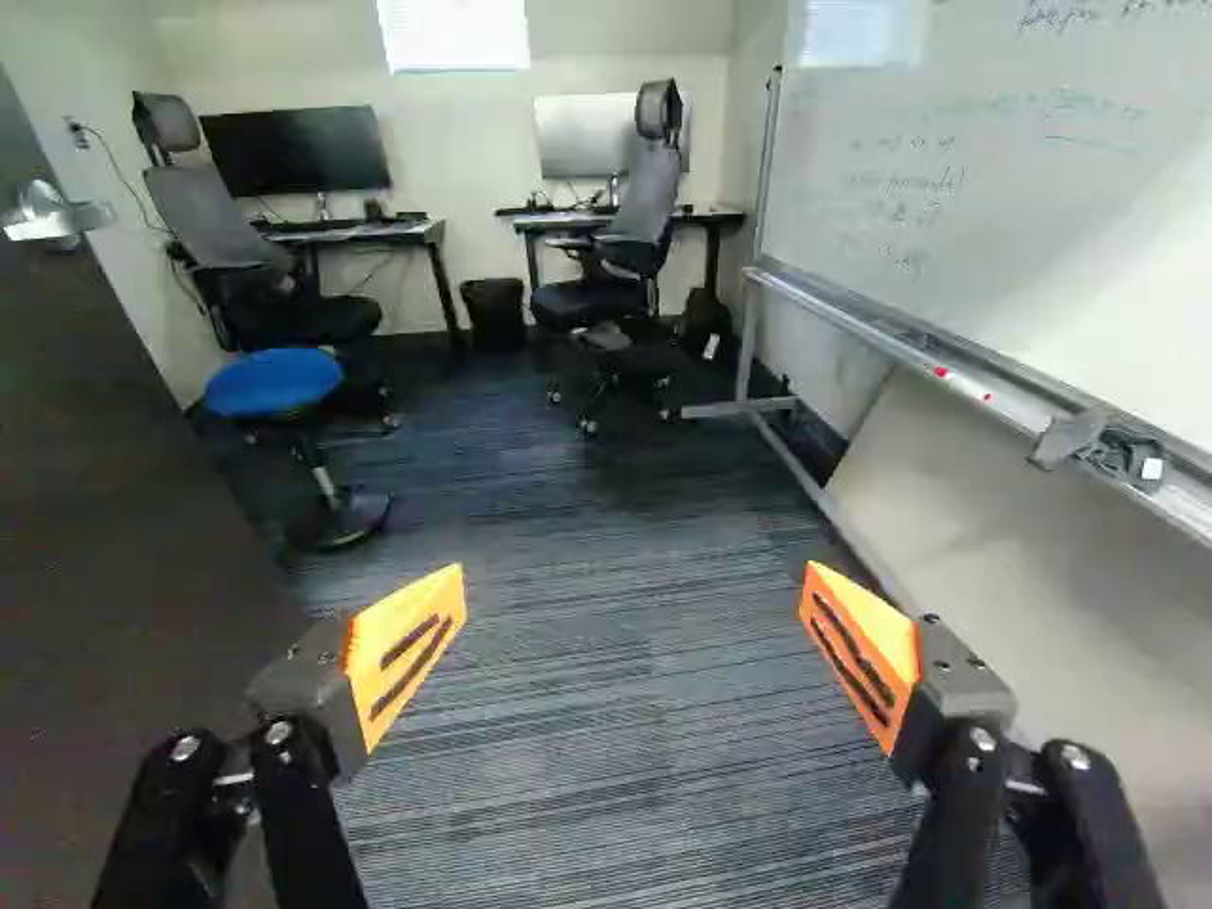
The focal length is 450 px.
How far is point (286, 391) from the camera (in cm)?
115.0
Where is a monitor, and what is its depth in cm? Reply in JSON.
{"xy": [313, 150], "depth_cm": 220.2}
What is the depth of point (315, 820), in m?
0.09
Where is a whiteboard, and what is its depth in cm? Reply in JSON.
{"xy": [1004, 184], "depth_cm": 73.2}
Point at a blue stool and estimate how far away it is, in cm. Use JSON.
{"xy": [271, 392], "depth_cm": 114.2}
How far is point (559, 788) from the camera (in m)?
0.89
